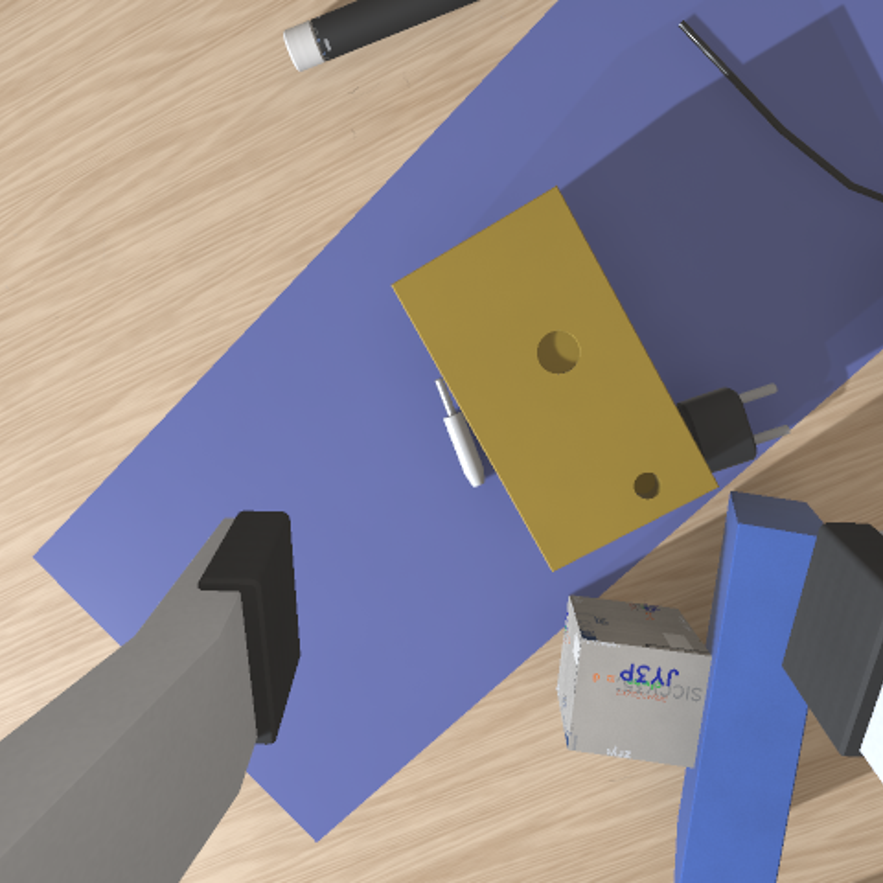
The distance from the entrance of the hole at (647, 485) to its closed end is 1.0 cm.
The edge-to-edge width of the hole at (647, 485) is 1.0 cm.
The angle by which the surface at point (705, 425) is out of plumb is 88 deg.
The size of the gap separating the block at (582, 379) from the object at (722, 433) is 0.6 cm.
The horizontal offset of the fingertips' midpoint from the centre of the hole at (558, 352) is 4.0 cm.
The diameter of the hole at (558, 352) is 1.6 cm.
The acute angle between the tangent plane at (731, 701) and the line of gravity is 74 deg.
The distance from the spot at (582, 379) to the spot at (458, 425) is 7.5 cm.
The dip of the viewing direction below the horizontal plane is 82 deg.
